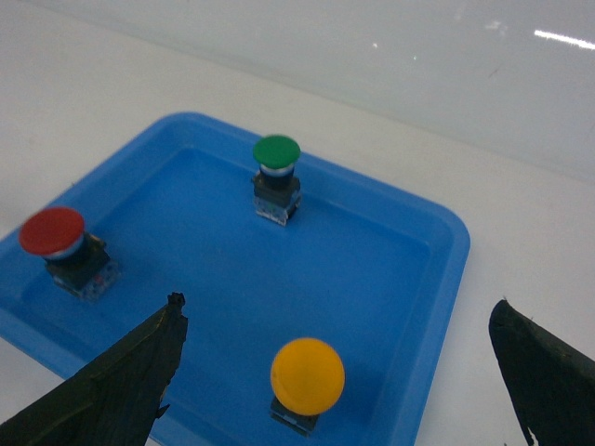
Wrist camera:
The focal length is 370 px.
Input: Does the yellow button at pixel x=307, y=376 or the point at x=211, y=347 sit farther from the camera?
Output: The point at x=211, y=347
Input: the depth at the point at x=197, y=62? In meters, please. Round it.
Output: 0.53 meters
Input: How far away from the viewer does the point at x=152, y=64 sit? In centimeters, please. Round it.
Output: 52 centimeters
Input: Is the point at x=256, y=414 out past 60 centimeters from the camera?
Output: No
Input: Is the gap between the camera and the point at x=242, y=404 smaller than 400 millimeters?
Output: Yes
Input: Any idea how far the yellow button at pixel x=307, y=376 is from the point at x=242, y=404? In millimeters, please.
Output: 80 millimeters
